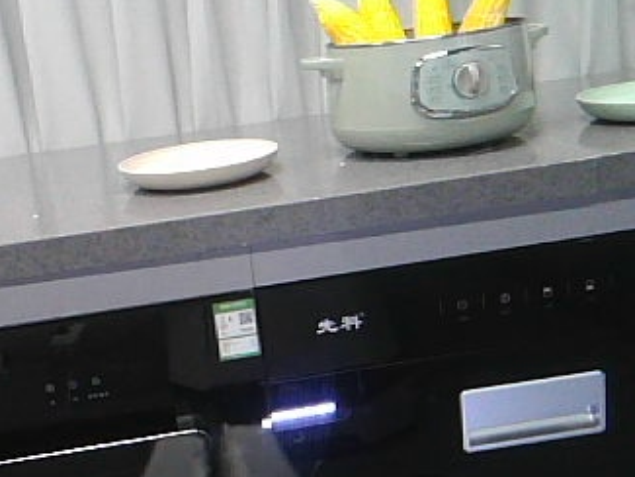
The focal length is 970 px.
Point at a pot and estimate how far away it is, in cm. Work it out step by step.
Location: (436, 92)
Edges: (329, 105), (532, 76)
Size in the image = sqrt((532 - 329)^2 + (105 - 76)^2) = 205 px
Physical size ≈ 23.3 cm
Depth = focal length * physical size / size in the image = 970 * 23.3 / 205 = 110.2 cm
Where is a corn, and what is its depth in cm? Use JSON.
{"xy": [489, 8], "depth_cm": 118.8}
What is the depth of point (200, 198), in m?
1.07
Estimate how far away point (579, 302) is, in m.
1.07
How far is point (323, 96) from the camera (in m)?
1.63
